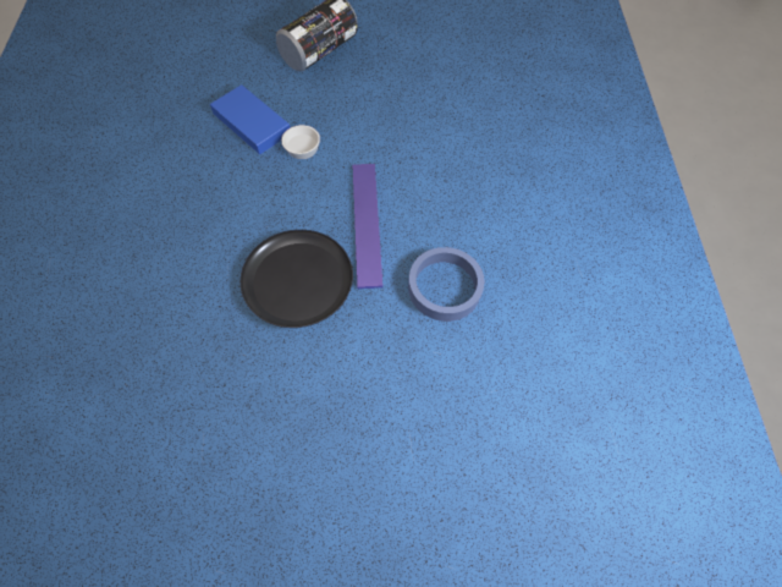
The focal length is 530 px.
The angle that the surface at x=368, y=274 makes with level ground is 0 deg.
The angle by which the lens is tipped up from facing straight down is 27 deg.
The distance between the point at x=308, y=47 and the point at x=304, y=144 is 16cm.
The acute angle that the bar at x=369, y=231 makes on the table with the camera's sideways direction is 86 deg.
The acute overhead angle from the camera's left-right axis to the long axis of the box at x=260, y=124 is 45 deg.
